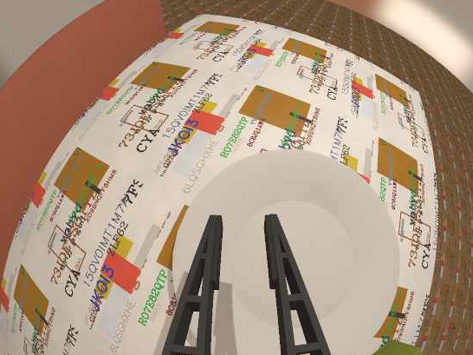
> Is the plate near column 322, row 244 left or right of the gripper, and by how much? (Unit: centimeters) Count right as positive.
7.3
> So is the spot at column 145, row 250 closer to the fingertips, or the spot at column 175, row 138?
spot at column 145, row 250
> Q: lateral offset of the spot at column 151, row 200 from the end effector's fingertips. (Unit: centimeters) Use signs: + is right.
-9.1
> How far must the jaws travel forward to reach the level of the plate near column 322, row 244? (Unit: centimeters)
3.0
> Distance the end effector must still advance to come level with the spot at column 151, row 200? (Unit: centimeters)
6.6
